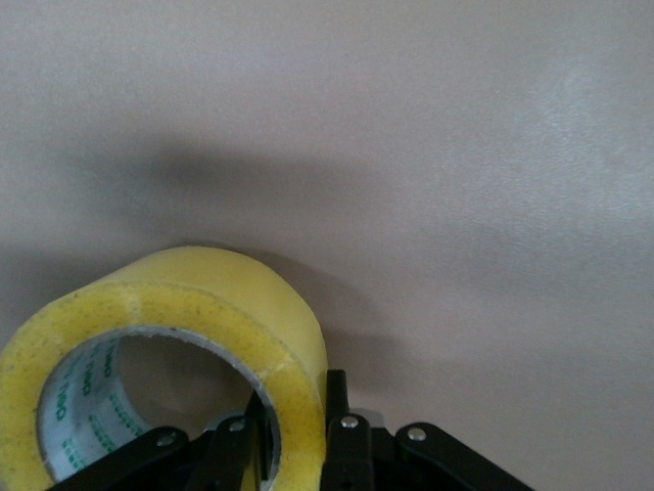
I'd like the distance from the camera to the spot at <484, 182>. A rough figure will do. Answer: 0.16 meters or so.
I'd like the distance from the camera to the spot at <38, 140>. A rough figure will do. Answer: 0.18 meters or so.
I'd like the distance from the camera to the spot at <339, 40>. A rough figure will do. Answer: 0.16 meters or so.
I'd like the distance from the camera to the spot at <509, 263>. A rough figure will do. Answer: 0.17 meters or so.
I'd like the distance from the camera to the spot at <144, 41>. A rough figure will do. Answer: 0.17 meters or so.
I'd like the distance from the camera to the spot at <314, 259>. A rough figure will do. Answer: 0.17 meters or so.
